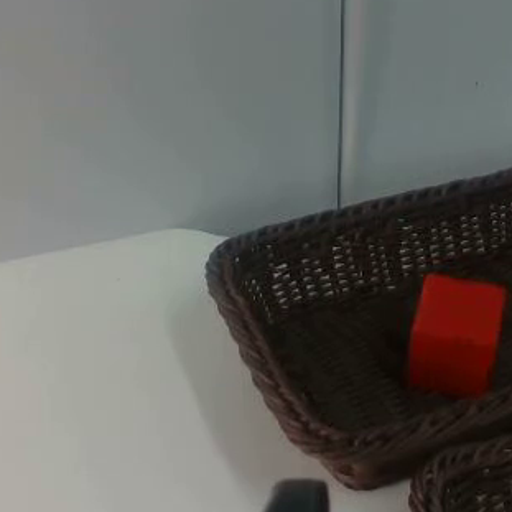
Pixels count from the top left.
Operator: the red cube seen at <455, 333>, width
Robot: Close to 4.7 cm.
